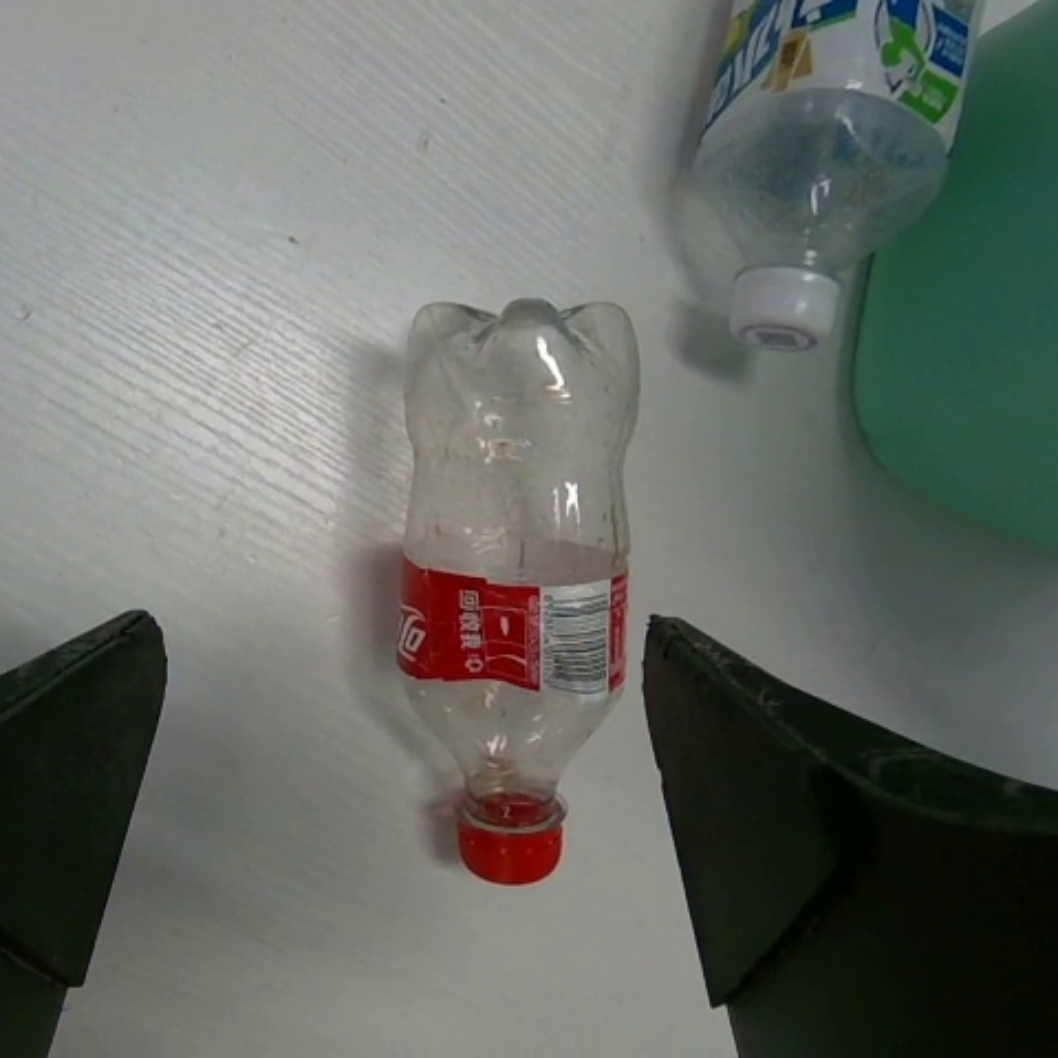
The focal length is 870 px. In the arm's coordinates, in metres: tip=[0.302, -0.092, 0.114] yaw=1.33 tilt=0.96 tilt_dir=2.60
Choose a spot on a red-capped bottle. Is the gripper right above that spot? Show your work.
Red-capped bottle: at (519, 552)
Where the gripper would land: (271, 602)
Offset right in the image ≈ 0.049 m
Offset up in the image ≈ 0.014 m
Image right, in the arm's axes = (cos(yaw), sin(yaw)) = (cos(1.33), sin(1.33)) = (0.238, 0.971)
Image up, in the arm's axes = (-sin(yaw), cos(yaw)) = (-0.971, 0.238)
Move = offset right × image right + offset up × image up = 0.049 × (0.238, 0.971) + 0.014 × (-0.971, 0.238) = (-0.002, 0.051) m
Goal = tip + move = (0.302, -0.092) + (-0.002, 0.051) = (0.300, -0.041) m
Length of the move = √((-0.002)² + 0.051²) = 0.051 m
Lined up (within 0.02 m)? 0.051 ≥ 0.02, so no
